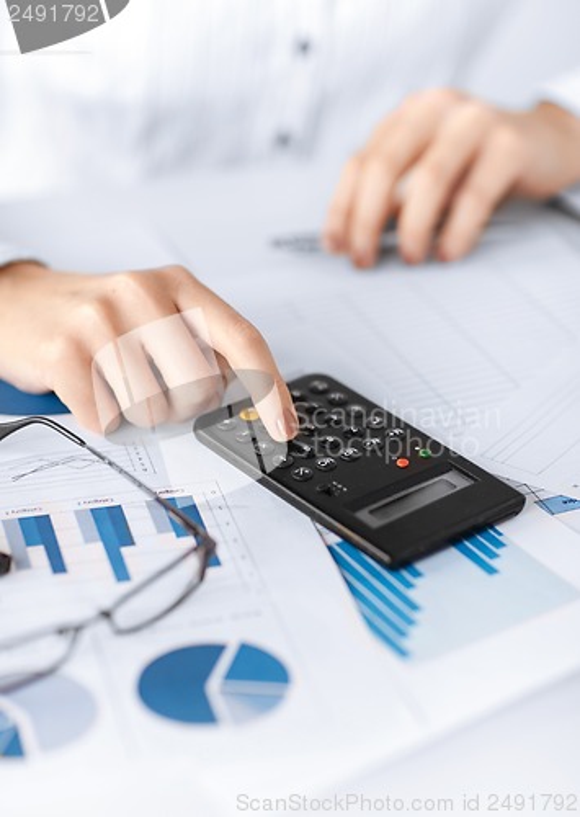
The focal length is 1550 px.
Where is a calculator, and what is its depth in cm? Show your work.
Location: (361, 473)
Edge pixels: (201, 417), (505, 518)
Size in pixels = sqrt((505 - 201)**2 + (518 - 417)**2) = 320 px
Physical size ~ 12.8 cm
Distance = focal length * physical size / size in pixels = 1550 * 12.8 / 320 = 62.0 cm
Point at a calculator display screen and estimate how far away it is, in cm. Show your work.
Location: (414, 499)
Edge pixels: (361, 520), (469, 477)
Size in pixels = sqrt((469 - 361)**2 + (520 - 477)**2) = 116 px
Physical size ~ 4.5 cm
Distance = focal length * physical size / size in pixels = 1550 * 4.5 / 116 = 60.1 cm
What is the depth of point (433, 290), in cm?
81.9
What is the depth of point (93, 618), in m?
0.55
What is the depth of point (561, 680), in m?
0.54
